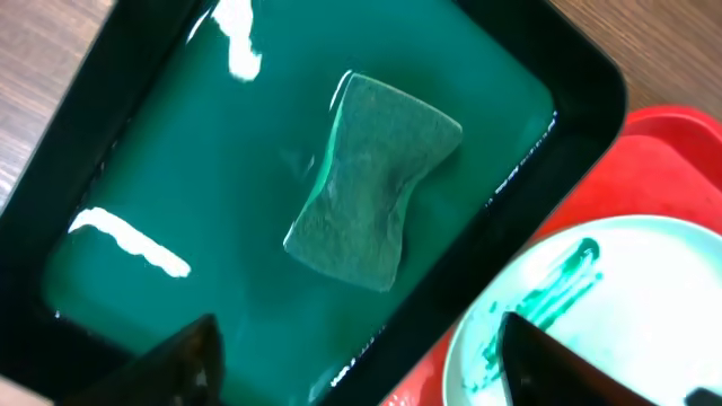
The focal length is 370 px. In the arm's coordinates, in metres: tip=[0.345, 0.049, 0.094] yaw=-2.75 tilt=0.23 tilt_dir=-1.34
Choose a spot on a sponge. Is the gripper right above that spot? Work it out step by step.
Sponge: pixel (372, 179)
Where the gripper would land: (354, 240)
Error right in the image: about 0.008 m
Error up in the image: about 0.028 m
Image right, in the arm's axes = (cos(yaw), sin(yaw)) = (cos(-2.75), sin(-2.75)) = (-0.924, -0.382)
Image up, in the arm's axes = (-sin(yaw), cos(yaw)) = (0.382, -0.924)
Move = error right * image right + error up * image up = 0.008 * (-0.924, -0.382) + 0.028 * (0.382, -0.924) = (0.003, -0.029) m
Goal = tip + move = (0.345, 0.049) + (0.003, -0.029) = (0.348, 0.020) m
Distance to move = sqrt(0.003^2 + (-0.029)^2) = 0.029 m
Lined up (within 0.02 m)? 0.029 >= 0.02, so no
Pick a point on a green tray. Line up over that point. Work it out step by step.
Green tray: pixel (169, 147)
Where the gripper would land: (354, 240)
Error right in the image: about -0.093 m
Error up in the image: about 0.040 m
Image right, in the arm's axes = (cos(yaw), sin(yaw)) = (cos(-2.75), sin(-2.75)) = (-0.924, -0.382)
Image up, in the arm's axes = (-sin(yaw), cos(yaw)) = (0.382, -0.924)
Move = error right * image right + error up * image up = -0.093 * (-0.924, -0.382) + 0.040 * (0.382, -0.924) = (0.101, -0.001) m
Goal = tip + move = (0.345, 0.049) + (0.101, -0.001) = (0.446, 0.048) m
Distance to move = sqrt(0.101^2 + (-0.001)^2) = 0.101 m
Already lined up (within 0.02 m)? 0.101 >= 0.02, so no
